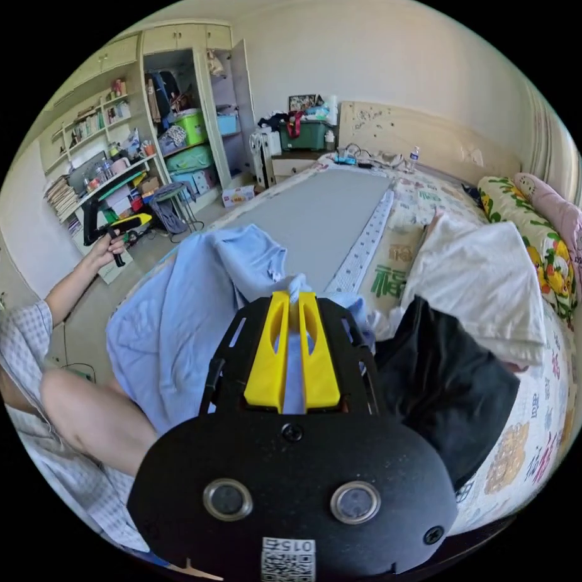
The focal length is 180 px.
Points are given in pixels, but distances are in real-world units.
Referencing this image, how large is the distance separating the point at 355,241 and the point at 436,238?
272 millimetres

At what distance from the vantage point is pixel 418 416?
172 millimetres

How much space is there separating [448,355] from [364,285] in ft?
0.99

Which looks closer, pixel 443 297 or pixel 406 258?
pixel 443 297

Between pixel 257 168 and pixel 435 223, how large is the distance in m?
2.45

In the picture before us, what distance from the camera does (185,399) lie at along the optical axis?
0.938 ft

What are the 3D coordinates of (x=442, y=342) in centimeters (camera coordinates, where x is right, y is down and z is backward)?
(21.3, 7.0, -18.8)

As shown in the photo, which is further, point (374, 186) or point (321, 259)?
point (374, 186)

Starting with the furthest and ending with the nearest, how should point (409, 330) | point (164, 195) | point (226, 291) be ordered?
point (164, 195) → point (226, 291) → point (409, 330)

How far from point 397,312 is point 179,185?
7.330 ft

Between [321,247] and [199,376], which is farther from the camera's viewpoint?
[321,247]

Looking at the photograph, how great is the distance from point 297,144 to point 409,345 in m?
2.52

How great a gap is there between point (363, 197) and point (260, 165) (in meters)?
1.92

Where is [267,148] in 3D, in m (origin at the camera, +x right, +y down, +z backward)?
(-0.318, -1.817, -1.866)

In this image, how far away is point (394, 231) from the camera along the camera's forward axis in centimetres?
62.0

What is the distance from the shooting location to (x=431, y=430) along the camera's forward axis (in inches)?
5.84

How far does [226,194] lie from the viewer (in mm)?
2186

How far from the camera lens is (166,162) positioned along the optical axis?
5.756 feet

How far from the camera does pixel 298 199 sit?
880 mm

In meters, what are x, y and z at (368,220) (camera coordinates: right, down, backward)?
(0.325, -0.301, -0.681)

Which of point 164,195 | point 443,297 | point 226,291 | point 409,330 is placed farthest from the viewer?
point 164,195

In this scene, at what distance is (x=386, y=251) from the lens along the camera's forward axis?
0.54 m

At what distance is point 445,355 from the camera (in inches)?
7.06
